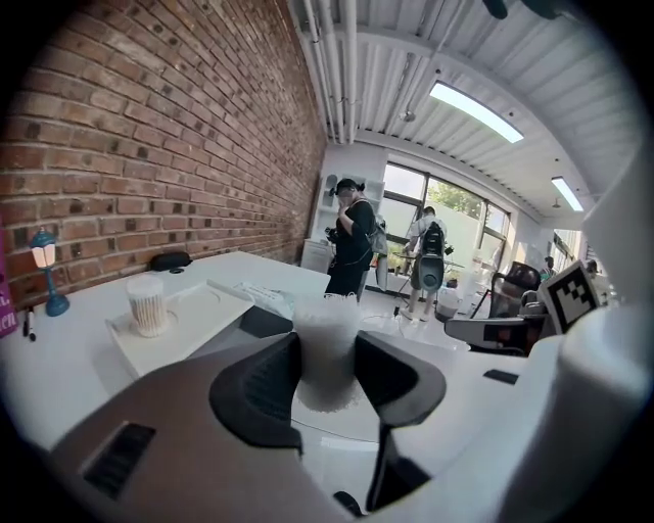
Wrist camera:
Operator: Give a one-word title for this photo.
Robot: Workspace
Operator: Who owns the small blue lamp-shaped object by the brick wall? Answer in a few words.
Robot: I can't tell from the photo.
Operator: distance camera the box at pixel 262,323
Reply in plain English.
Robot: Relative to the camera, the box at pixel 262,323 sits at a depth of 30.0 cm.
Operator: am i right that the spot at pixel 346,357 is further from camera than the spot at pixel 405,243
Robot: no
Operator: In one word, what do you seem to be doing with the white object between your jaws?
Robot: Gripping
Operator: For this image, determine the depth of the container at pixel 327,347. Reply in plain English.
Robot: The camera depth at the container at pixel 327,347 is 8.1 cm.
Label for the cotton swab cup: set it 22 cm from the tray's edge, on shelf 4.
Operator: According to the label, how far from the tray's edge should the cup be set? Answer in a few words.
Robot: 22 cm
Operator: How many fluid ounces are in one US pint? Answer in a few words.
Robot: 16 US fluid ounces
